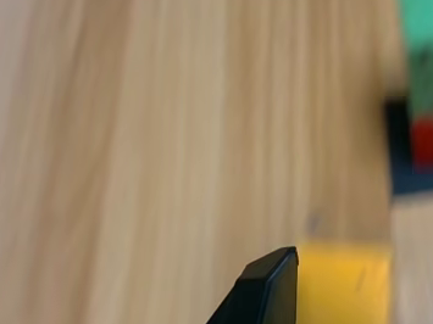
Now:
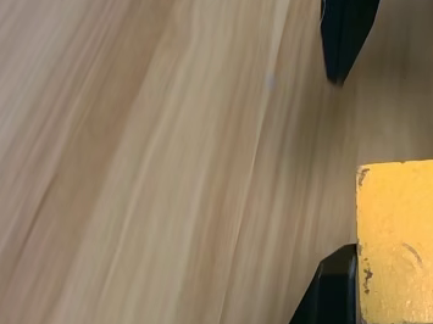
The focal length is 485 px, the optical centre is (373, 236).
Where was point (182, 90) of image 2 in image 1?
out of view
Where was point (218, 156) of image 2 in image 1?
out of view
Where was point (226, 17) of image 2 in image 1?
out of view
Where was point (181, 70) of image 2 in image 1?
out of view
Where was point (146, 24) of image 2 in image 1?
out of view
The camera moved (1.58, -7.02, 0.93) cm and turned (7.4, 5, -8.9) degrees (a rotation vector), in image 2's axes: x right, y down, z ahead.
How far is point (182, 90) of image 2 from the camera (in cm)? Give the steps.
Same point in image 1: out of view, so can't triangulate
Estimated depth ≈ 28.6 cm
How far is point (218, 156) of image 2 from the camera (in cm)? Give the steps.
Same point in image 1: out of view, so can't triangulate
Estimated depth ≈ 26.8 cm
